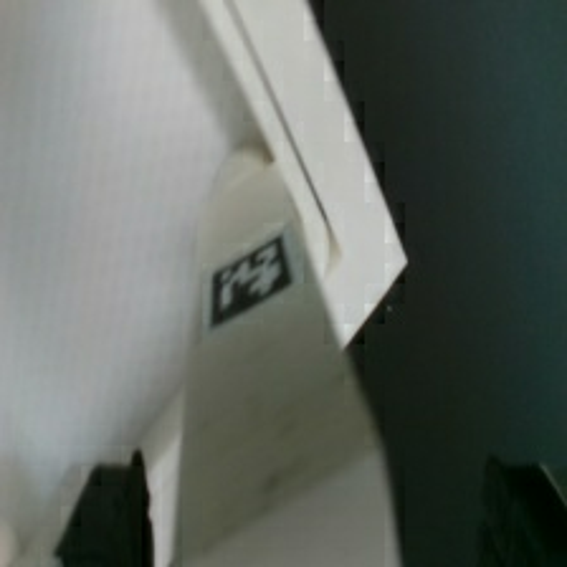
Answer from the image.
how far apart the surface at (246, 350) and the surface at (21, 259)
Answer in mm. 137 mm
hey which is further back, the surface at (56, 380) or the surface at (246, 350) the surface at (56, 380)
Need the farther of the surface at (41, 158) and the surface at (132, 441) from the camera. the surface at (132, 441)
